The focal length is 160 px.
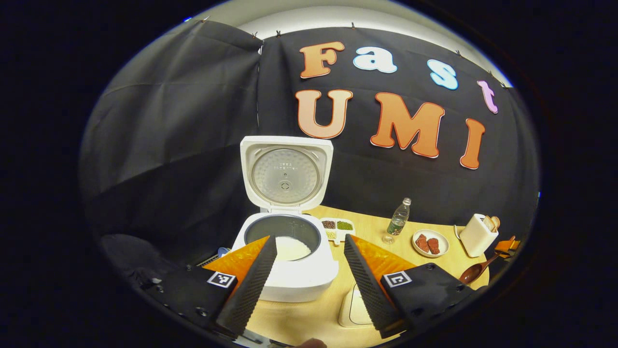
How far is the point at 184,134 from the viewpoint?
473mm

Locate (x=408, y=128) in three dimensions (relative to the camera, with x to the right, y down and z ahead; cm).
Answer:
(46.3, -24.8, 57.5)

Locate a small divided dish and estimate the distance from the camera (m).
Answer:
[336,225], 0.619 m

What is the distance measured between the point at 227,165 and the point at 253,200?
0.471 m

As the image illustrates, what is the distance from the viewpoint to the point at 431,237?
1.619 feet

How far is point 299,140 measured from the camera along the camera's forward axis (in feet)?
1.221

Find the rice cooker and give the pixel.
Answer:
(285,261)

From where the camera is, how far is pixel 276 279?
0.737 feet

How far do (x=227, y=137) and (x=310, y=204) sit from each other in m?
0.625

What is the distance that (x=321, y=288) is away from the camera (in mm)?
233

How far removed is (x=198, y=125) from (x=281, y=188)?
0.527 metres

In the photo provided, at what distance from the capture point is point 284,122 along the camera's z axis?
938 millimetres

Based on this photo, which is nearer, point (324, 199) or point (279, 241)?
point (279, 241)

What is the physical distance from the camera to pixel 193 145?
0.538m

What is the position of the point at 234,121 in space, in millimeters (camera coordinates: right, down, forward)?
(-421, -353, 759)

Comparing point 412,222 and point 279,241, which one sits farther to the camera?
point 412,222

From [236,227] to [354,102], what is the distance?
3.975 feet

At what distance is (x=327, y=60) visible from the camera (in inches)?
25.15

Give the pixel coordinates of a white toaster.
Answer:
(478,234)

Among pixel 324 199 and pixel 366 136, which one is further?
pixel 324 199

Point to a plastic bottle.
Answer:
(399, 222)
